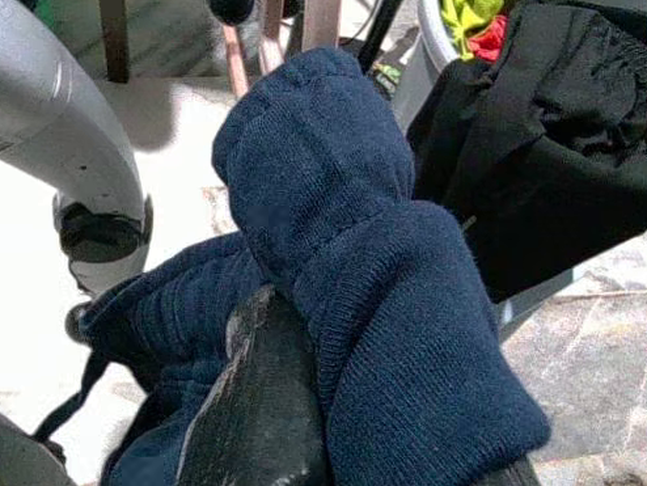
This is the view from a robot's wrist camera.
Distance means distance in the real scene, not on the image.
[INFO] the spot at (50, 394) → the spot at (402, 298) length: 81.7 cm.
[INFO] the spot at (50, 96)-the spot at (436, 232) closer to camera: The spot at (436, 232).
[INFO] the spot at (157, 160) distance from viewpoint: 98.4 cm.
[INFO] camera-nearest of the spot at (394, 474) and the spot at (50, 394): The spot at (394, 474).
